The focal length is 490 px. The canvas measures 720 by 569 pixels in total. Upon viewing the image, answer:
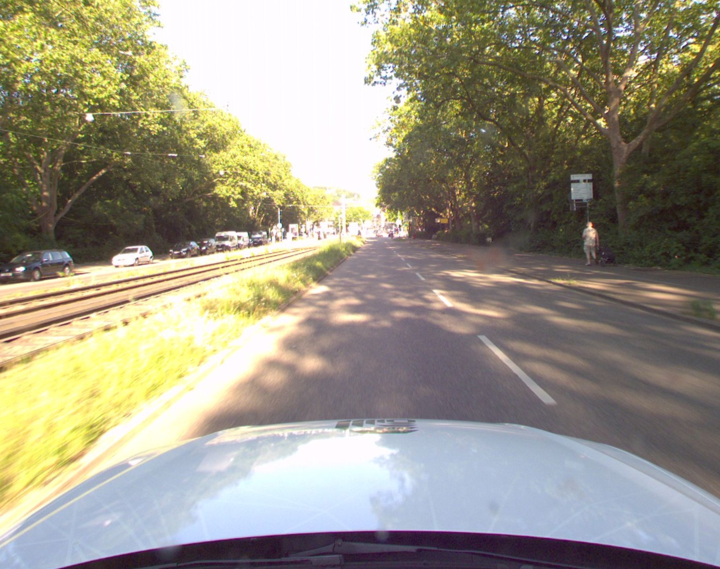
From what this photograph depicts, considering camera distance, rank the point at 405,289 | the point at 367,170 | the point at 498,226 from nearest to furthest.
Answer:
the point at 405,289 → the point at 498,226 → the point at 367,170

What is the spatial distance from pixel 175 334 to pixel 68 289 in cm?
1144

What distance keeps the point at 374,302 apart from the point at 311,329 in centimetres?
305

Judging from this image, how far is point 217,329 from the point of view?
23.4 feet

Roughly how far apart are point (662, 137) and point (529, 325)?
15368mm

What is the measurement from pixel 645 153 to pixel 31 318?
21.1 meters

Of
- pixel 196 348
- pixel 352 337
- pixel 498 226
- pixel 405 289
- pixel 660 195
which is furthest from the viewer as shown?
pixel 498 226

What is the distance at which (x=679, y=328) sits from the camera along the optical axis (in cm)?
752

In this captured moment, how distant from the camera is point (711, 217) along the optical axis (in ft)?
44.9

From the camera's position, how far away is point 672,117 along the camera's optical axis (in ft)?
65.1

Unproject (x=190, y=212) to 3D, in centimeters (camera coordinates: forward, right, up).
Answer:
(6408, -2214, 936)

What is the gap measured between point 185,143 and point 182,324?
124ft

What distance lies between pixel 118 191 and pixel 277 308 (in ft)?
131

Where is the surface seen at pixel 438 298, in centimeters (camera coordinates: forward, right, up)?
(1143, 183, -28)

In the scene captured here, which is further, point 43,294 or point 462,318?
point 43,294

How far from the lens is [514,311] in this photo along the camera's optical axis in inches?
368

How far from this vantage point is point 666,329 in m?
7.48

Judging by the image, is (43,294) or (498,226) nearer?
(43,294)

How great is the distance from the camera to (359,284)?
1480 cm

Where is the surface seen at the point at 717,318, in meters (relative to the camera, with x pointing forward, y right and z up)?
(7.72, 5.66, -0.52)

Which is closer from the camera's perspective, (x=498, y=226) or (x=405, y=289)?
(x=405, y=289)

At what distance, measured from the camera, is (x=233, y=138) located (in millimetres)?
58966

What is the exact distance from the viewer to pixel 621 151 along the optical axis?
19.3 m
